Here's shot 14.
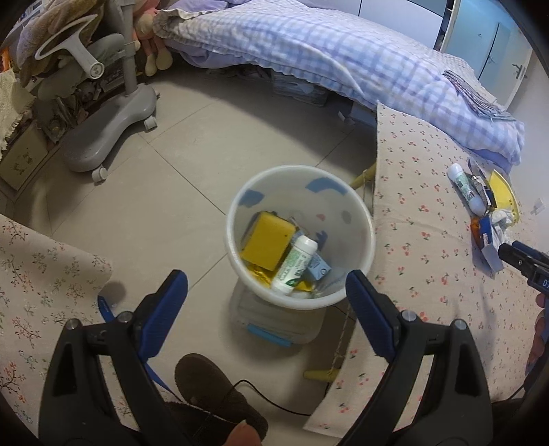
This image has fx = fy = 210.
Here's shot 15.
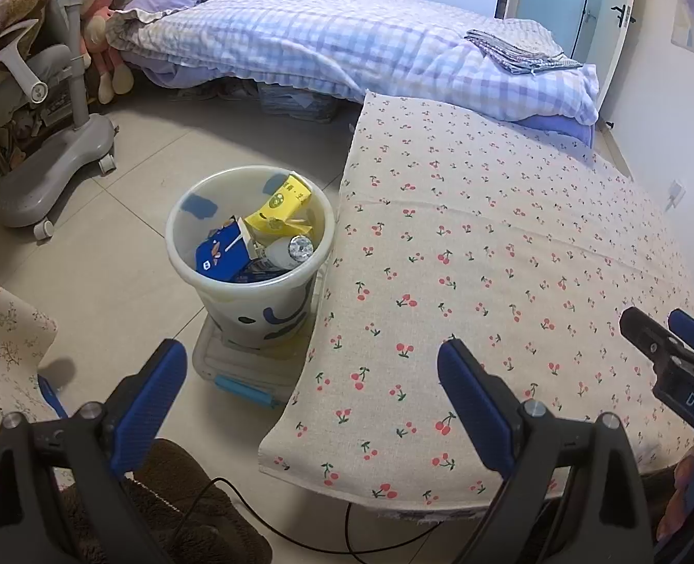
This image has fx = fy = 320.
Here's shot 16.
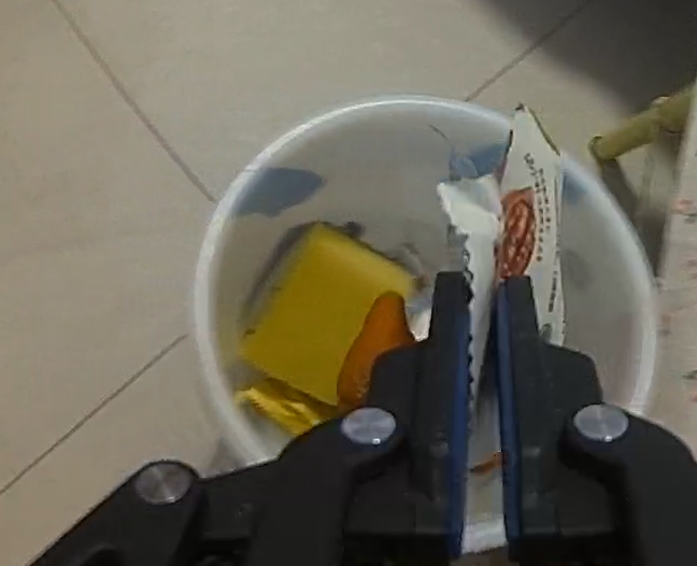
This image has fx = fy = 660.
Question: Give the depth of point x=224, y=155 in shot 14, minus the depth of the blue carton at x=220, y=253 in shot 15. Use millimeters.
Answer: 357

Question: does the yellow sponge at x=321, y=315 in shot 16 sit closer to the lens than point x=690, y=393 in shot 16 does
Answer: no

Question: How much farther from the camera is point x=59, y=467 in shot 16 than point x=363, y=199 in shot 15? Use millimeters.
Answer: 152

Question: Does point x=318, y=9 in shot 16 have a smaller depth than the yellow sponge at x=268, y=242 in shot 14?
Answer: no

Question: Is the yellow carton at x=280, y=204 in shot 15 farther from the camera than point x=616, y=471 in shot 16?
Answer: yes

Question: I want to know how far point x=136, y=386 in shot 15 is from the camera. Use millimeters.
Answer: 72

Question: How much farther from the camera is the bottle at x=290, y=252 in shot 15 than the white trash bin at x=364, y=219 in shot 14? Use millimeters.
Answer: 45

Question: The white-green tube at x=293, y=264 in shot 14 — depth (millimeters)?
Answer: 315

